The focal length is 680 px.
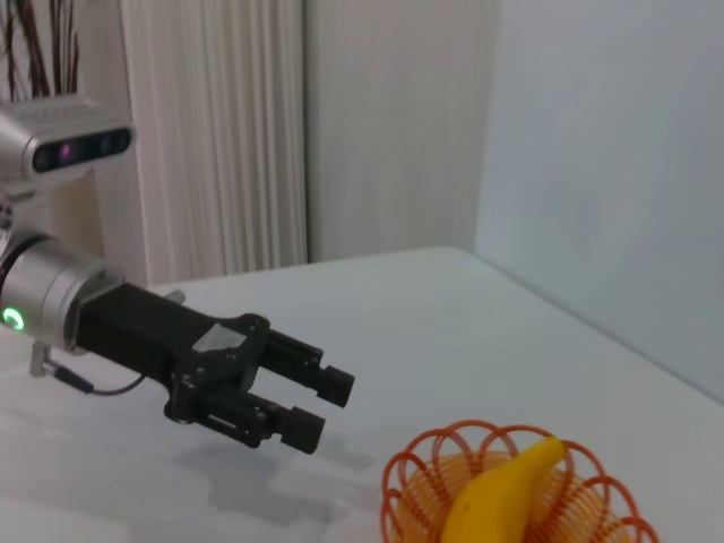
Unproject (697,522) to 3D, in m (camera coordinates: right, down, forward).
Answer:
(0.177, 0.134, 0.373)

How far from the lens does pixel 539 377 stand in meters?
0.517

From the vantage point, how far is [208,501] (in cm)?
38.5

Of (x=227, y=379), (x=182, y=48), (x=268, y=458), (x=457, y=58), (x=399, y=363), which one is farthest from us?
(x=182, y=48)

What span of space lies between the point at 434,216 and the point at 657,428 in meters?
0.617

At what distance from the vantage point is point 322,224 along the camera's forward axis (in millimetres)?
1604

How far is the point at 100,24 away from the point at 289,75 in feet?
1.423

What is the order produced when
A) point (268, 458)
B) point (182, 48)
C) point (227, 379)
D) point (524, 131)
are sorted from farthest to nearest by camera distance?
point (182, 48) > point (524, 131) > point (268, 458) > point (227, 379)

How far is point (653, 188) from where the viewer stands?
53.4 centimetres

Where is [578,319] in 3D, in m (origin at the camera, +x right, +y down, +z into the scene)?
(0.190, 0.042, 0.625)

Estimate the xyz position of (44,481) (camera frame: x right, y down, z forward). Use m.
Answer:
(-0.188, 0.121, 0.401)

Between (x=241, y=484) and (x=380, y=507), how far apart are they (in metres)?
0.083

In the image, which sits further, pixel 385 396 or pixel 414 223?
pixel 414 223

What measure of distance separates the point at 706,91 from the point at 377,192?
81.6 centimetres

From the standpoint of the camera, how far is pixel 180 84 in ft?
4.926

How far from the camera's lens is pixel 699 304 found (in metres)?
0.506

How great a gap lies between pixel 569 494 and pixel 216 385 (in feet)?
0.629

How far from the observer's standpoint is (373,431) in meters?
0.448

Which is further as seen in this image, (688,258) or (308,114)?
(308,114)

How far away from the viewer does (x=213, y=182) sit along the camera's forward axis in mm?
1592

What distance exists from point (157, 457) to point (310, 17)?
1.301 metres

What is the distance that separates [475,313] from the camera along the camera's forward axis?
0.621 meters

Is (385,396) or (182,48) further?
(182,48)
